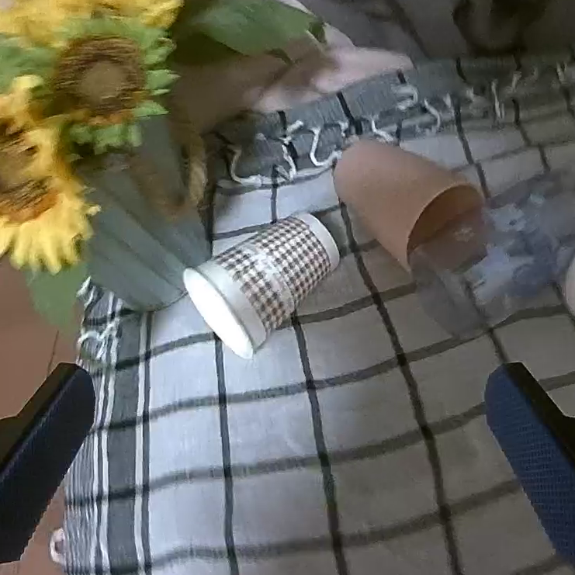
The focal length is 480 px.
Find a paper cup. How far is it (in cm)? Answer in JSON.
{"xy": [245, 291], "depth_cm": 29.3}
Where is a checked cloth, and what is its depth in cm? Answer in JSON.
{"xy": [305, 525], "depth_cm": 23.3}
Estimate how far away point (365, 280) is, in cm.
34.4
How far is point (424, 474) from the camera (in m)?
0.237
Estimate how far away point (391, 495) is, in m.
0.234
